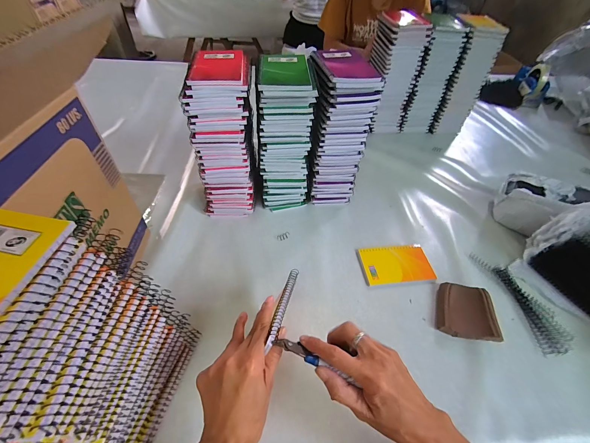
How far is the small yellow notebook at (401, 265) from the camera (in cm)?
51.8
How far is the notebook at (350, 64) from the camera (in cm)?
45.2
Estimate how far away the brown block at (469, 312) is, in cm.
44.8
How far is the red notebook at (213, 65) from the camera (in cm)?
43.1
